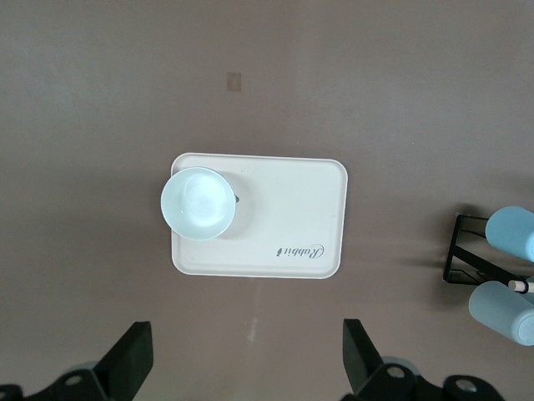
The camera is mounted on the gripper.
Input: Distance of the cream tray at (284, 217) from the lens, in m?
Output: 0.582 meters.
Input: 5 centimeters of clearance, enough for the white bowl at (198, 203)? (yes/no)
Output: No.
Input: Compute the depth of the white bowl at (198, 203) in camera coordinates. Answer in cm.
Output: 55.6 centimeters.
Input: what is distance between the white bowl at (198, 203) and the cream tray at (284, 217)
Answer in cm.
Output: 15.3 centimeters.
